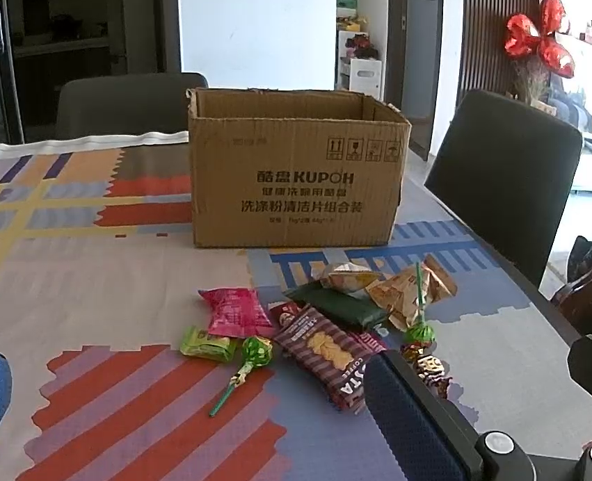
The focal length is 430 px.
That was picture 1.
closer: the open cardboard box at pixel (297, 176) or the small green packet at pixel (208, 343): small green packet
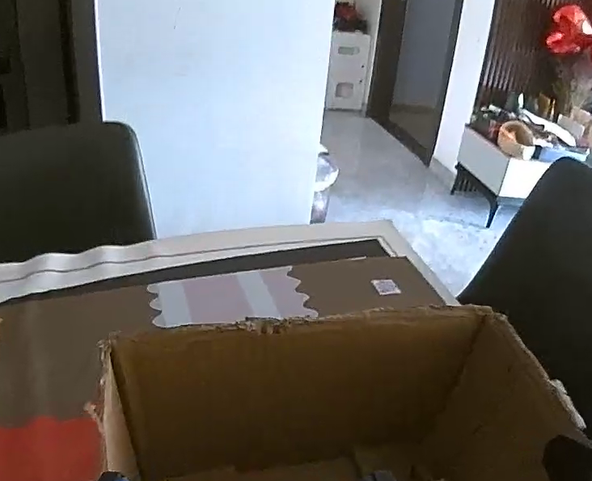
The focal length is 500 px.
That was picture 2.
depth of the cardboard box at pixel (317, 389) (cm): 28.9
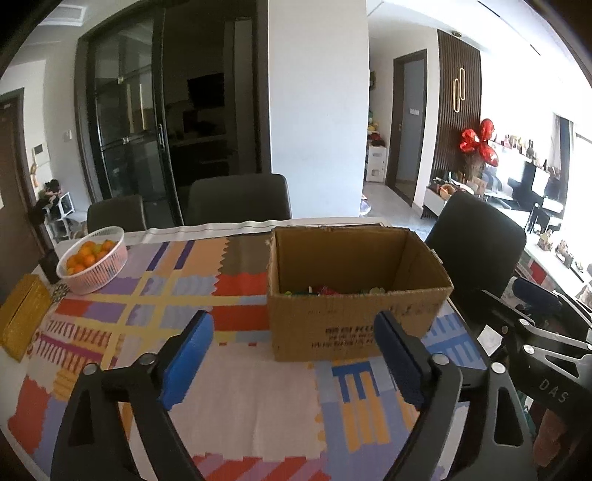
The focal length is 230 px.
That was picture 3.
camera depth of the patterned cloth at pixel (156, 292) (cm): 43.2
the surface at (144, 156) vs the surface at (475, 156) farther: surface at (475, 156)
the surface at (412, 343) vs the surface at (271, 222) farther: surface at (271, 222)
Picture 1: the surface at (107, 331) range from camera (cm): 33.7
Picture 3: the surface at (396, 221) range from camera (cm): 232.3
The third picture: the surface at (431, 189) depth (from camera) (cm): 207.2
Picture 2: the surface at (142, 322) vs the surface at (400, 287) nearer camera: surface at (142, 322)
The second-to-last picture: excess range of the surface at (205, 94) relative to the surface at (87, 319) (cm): 79.4
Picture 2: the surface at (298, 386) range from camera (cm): 28.3
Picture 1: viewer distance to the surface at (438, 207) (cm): 61.5
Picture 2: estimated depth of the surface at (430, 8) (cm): 305.9
